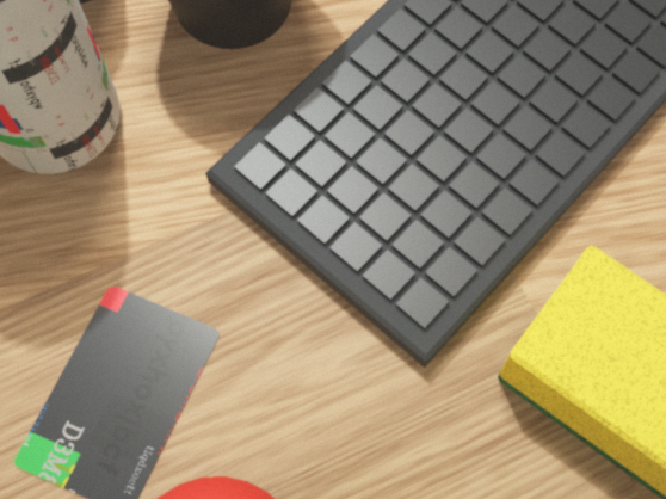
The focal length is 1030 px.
[request] Looking at this photo, what's the depth of the keyboard located at (485, 108)? Tell me briefly.
[reply] Looks like 46.6 cm.
[request] Quick one: depth of pixel (210, 328)? Tell me briefly.
[reply] Somewhere near 44.7 cm.
[request] Compute the norm of the vector from the card located at (117, 400) to the keyboard located at (485, 108). Tell me briefly.
[reply] roughly 20.7 cm
[request] Which object has the greater depth, pixel (294, 49) or the sponge located at (640, 380)? Tell me briefly.
[reply] Looks like pixel (294, 49).
[request] depth from camera for pixel (382, 106)
Answer in a sentence.
[reply] I'd say 46.7 cm.
[request] At what distance from the camera does pixel (466, 493) appear? Tell me briefly.
[reply] About 42.1 cm from the camera.
[request] Estimate the camera's range to the card located at (117, 400). Tell me briefly.
[reply] 43.7 cm or so.
[request] depth from camera for pixel (641, 345)
Tell me briefly.
[reply] 40.1 cm, roughly.
